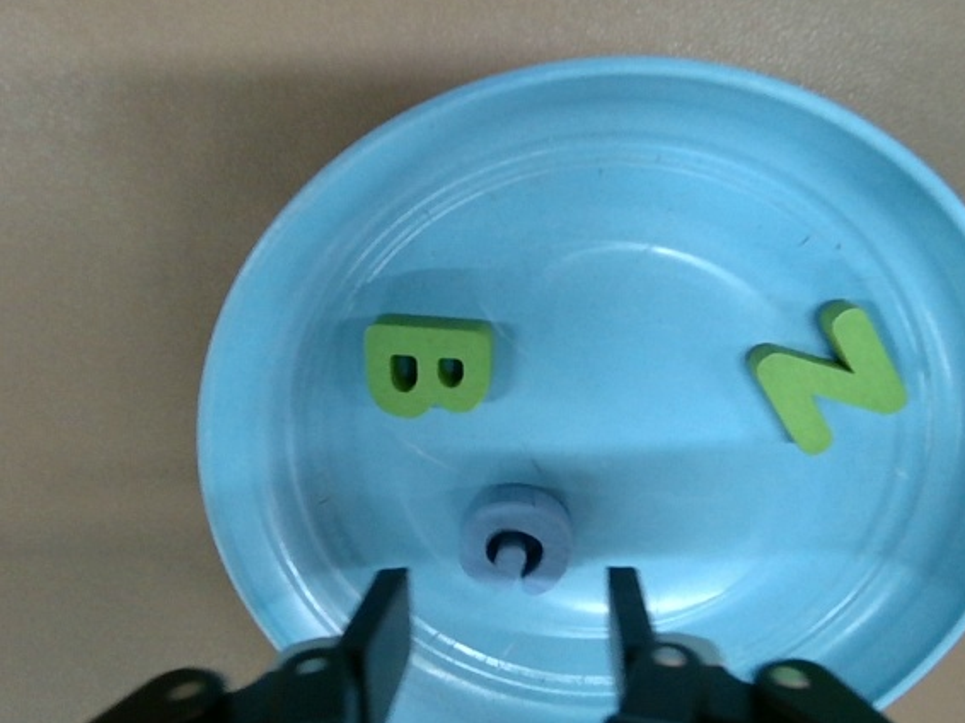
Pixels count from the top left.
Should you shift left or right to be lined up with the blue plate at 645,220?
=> Right
